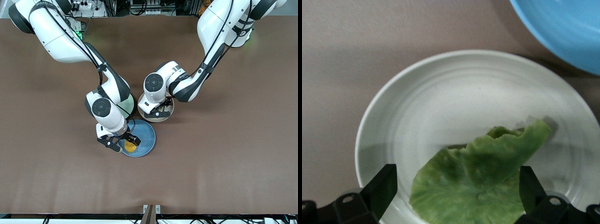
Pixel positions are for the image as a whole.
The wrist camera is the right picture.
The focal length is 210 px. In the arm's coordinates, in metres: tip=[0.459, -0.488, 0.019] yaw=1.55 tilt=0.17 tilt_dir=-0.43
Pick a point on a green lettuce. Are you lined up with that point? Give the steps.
Green lettuce: at (481, 180)
Spot straight below the gripper: (460, 170)
Gap right in the picture ≈ 0.018 m
Gap up in the picture ≈ -0.005 m
Picture right, in the arm's axes = (cos(yaw), sin(yaw)) = (cos(1.55), sin(1.55)) = (0.021, 1.000)
Picture up, in the arm's axes = (-sin(yaw), cos(yaw)) = (-1.000, 0.021)
Move = gap right × picture right + gap up × picture up = 0.018 × (0.021, 1.000) + (-0.005) × (-1.000, 0.021) = (0.005, 0.018) m
Goal = tip + move = (0.459, -0.488) + (0.005, 0.018) = (0.464, -0.470) m
Distance to move = √(0.005² + 0.018²) = 0.019 m
Lined up (within 0.02 m)? 0.019 < 0.02, so yes
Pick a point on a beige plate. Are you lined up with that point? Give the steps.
Beige plate: at (459, 94)
Spot straight below the gripper: (460, 170)
Gap right in the picture ≈ 0.001 m
Gap up in the picture ≈ 0.061 m
Picture right, in the arm's axes = (cos(yaw), sin(yaw)) = (cos(1.55), sin(1.55)) = (0.021, 1.000)
Picture up, in the arm's axes = (-sin(yaw), cos(yaw)) = (-1.000, 0.021)
Move = gap right × picture right + gap up × picture up = 0.001 × (0.021, 1.000) + 0.061 × (-1.000, 0.021) = (-0.061, 0.002) m
Goal = tip + move = (0.459, -0.488) + (-0.061, 0.002) = (0.398, -0.486) m
Distance to move = √((-0.061)² + 0.002²) = 0.061 m
Lined up (within 0.02 m)? 0.061 ≥ 0.02, so no
